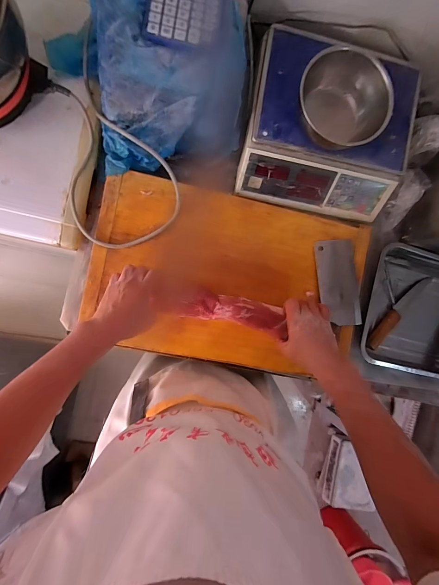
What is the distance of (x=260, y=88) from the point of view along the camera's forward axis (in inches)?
21.30

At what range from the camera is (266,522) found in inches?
8.33

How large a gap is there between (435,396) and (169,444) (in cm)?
80.4

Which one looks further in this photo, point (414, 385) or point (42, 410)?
point (414, 385)

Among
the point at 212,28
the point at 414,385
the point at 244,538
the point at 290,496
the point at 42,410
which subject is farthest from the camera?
the point at 414,385

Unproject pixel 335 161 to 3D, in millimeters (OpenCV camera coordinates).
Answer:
(237, -267, 579)

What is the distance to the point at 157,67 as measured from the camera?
47.9cm

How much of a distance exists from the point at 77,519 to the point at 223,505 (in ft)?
0.355

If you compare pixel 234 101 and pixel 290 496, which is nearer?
pixel 290 496

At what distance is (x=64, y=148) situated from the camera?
0.608 m

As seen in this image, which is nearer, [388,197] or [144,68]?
[144,68]

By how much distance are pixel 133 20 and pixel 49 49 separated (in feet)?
0.773

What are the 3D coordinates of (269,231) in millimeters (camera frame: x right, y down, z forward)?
(109, -134, 621)

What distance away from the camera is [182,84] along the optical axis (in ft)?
1.620

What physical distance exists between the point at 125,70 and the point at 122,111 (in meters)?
0.062

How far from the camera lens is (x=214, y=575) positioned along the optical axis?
15.5 centimetres

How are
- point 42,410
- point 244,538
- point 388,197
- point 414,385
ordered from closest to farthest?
point 244,538, point 42,410, point 388,197, point 414,385

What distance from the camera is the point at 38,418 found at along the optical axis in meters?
0.373

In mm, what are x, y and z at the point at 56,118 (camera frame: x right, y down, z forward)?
(-333, -355, 580)

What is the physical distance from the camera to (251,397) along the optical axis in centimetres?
59.8

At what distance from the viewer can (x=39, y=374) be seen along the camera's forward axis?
375 mm

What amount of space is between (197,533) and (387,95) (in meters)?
0.649

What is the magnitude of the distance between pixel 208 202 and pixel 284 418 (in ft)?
1.599
